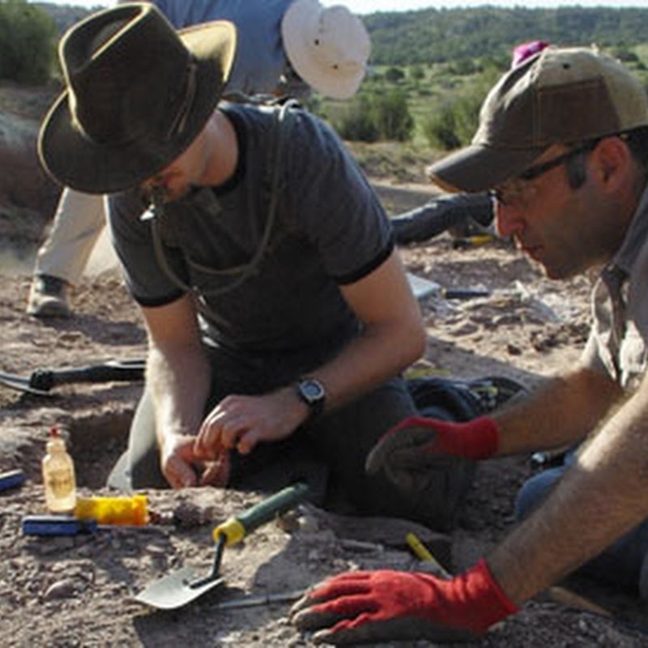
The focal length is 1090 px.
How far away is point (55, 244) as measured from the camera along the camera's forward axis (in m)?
5.83

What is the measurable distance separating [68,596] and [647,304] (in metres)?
1.56

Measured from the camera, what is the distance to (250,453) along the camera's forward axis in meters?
3.56

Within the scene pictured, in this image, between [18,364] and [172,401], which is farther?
[18,364]

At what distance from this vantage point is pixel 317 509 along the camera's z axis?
10.8ft

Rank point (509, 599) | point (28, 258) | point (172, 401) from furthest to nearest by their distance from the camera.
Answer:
point (28, 258), point (172, 401), point (509, 599)

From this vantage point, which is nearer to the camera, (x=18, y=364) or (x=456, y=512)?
(x=456, y=512)

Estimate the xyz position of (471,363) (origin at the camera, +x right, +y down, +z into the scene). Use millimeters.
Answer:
(711, 190, 5289)

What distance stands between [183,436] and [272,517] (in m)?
0.46

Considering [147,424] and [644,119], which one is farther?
[147,424]

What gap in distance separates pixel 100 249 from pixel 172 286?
179 inches

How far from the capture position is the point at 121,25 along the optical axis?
113 inches

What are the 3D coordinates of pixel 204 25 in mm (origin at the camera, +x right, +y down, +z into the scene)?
(-358, -894, 3277)

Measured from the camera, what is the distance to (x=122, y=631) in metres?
2.56

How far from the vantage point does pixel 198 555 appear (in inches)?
114

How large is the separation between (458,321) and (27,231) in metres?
5.70

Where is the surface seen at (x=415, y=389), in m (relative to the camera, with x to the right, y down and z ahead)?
(0.33, 0.23, 3.91)

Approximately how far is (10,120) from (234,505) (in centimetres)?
1001

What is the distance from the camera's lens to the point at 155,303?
3.45 meters

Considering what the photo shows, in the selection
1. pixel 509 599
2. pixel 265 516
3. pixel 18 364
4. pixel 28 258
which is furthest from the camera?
pixel 28 258

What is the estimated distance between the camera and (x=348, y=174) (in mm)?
3199

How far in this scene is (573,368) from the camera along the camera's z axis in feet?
10.2

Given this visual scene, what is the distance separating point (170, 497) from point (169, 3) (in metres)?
2.70
